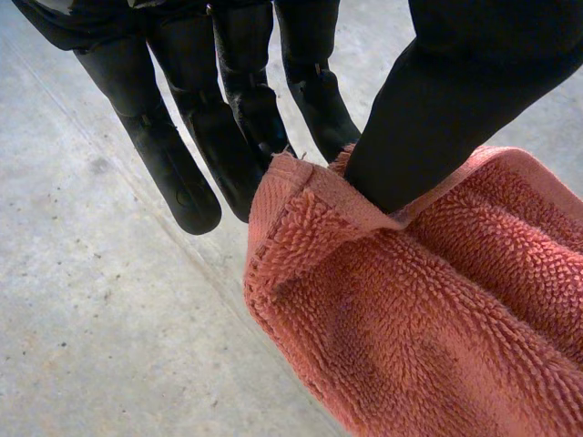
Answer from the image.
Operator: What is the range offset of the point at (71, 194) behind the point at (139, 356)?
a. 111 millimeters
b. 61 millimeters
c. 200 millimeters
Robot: a. 111 millimeters
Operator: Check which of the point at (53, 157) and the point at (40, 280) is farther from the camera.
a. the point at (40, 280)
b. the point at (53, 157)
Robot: b. the point at (53, 157)
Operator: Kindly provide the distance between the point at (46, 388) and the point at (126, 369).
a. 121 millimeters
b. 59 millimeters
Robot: a. 121 millimeters
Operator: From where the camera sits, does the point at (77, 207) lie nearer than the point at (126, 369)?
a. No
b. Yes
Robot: a. No
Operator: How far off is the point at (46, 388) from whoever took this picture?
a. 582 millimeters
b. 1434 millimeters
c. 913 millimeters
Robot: a. 582 millimeters
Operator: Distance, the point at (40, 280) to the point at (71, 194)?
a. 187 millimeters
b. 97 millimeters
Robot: a. 187 millimeters
